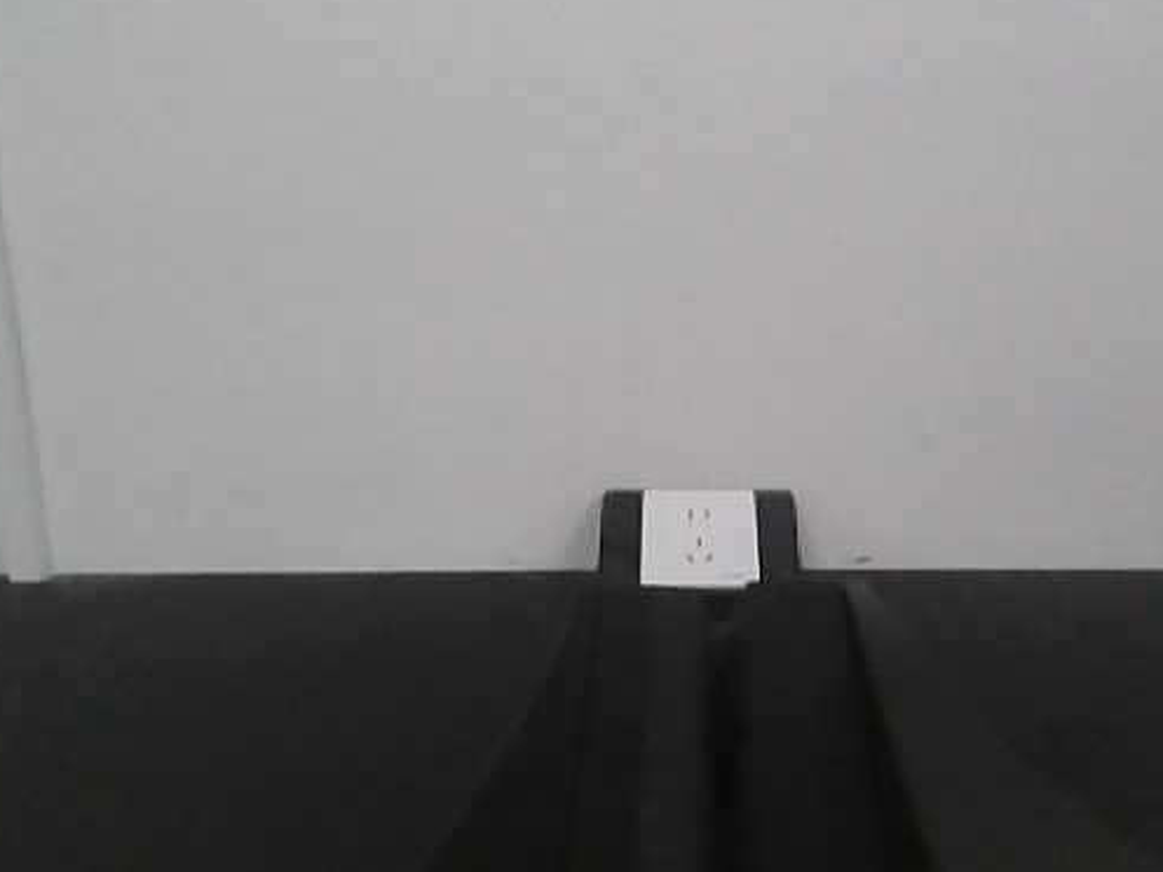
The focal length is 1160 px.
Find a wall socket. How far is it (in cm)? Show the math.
Position in the image: (697, 530)
Endpoints: (643, 539), (756, 539)
Span in pixels = 756 - 643 = 113 px
True span ≈ 8.2 cm
Depth = focal length * true span / span in pixels = 1160 * 8.2 / 113 = 84.2 cm
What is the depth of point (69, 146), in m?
0.82
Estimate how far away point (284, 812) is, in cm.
61.8
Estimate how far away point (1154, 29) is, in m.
0.81
